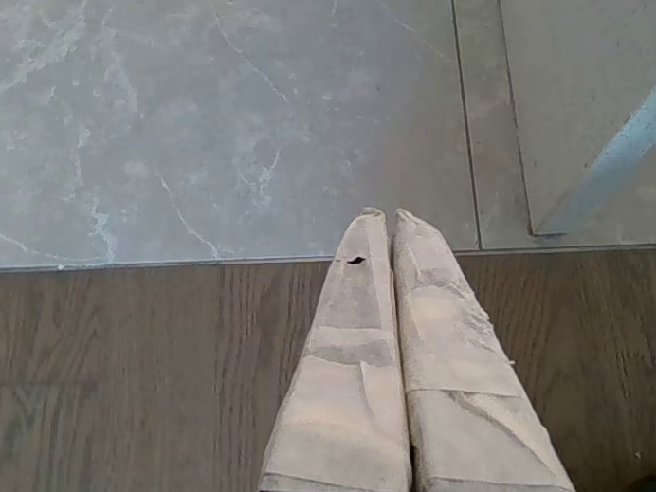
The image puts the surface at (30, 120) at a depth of 78.4cm.
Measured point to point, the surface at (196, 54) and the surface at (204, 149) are 14.1cm apart.
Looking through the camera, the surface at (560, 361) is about 67.4cm away.
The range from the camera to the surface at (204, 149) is 76.7cm.
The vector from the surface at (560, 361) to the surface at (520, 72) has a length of 34.3cm.
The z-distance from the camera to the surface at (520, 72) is 74.1cm.
